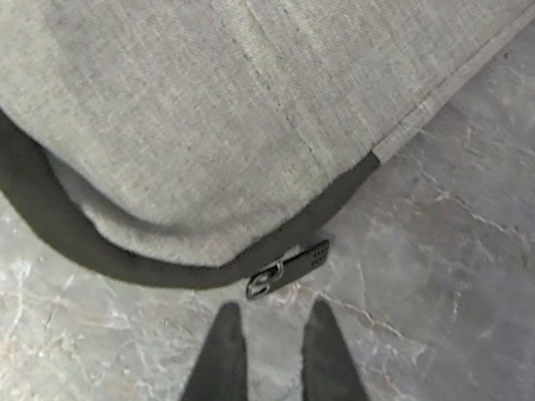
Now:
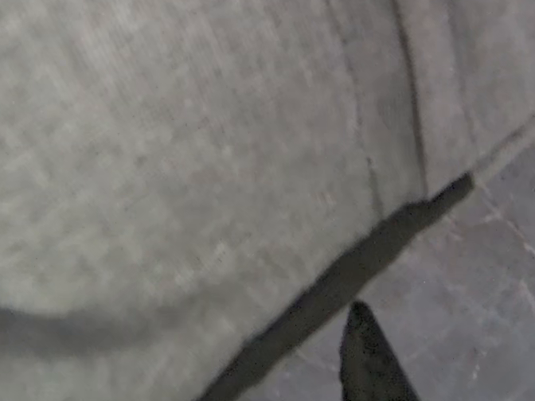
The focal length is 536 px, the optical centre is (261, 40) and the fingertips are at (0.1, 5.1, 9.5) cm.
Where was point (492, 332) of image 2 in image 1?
[462, 279]
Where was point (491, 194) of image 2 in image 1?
[437, 181]
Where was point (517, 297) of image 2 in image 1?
[475, 252]
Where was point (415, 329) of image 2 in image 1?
[401, 278]
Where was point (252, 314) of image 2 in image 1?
[256, 226]
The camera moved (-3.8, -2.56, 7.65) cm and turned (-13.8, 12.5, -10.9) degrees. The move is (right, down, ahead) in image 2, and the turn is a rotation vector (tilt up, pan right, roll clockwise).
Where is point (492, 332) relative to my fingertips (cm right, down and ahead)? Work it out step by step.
Same point in image 1: (462, 279)
Lens distortion: small
With the camera's turn undone = (462, 279) rotated by (13.8, -12.5, 10.9) degrees = (296, 149)
Disparity in x = 296 − 492 = -196 px
Pixels from centre = 296 − 261 = 35 px
Depth = (focal length × move right − pixels from centre × move ahead) ÷ disparity = (536 × (-3.8) − 35 × 7.65) ÷ (-196) = (-2036.8 − 267.75) ÷ (-196) = -2304.55 ÷ (-196) = 11.8 cm
Right of the camera ≈ 5.1 cm
Down from the camera ≈ 6.0 cm
Offset = (right, down, depth) − fingertips = (5.1, 6.0, 11.8) − (0.1, 5.1, 9.5) = (5.0, 0.9, 2.3) cm
Between the fingers? no
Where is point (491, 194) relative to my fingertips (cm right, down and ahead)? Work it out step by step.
Same point in image 1: (437, 181)
Lens distortion: small
With the camera's turn undone = (437, 181) rotated by (13.8, -12.5, 10.9) degrees = (295, 64)
Disparity in x = 295 − 491 = -196 px
Pixels from centre = 295 − 261 = 34 px
Depth = (focal length × move right − pixels from centre × move ahead) ÷ disparity = (536 × (-3.8) − 34 × 7.65) ÷ (-196) = (-2036.8 − 260.1) ÷ (-196) = -2296.9 ÷ (-196) = 11.7 cm
Right of the camera ≈ 5.0 cm
Down from the camera ≈ 3.1 cm
Offset = (right, down, depth) − fingertips = (5.0, 3.1, 11.7) − (0.1, 5.1, 9.5) = (4.9, -2.0, 2.2) cm
Between the fingers? no
